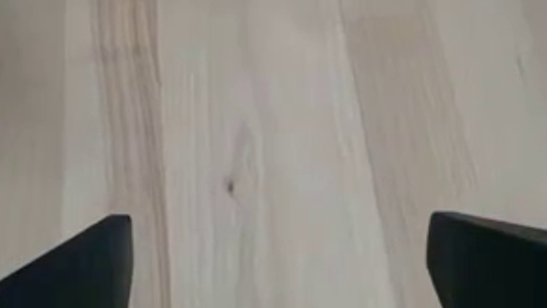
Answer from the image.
From the viewpoint of this photo, pixel (x=403, y=42) is 309mm away.
Pixel (x=164, y=254) has a depth from the camera of 266mm.
Pixel (x=177, y=104) and pixel (x=299, y=194) are 73mm apart.
The estimated depth of pixel (x=299, y=194) from the camera is 278mm.
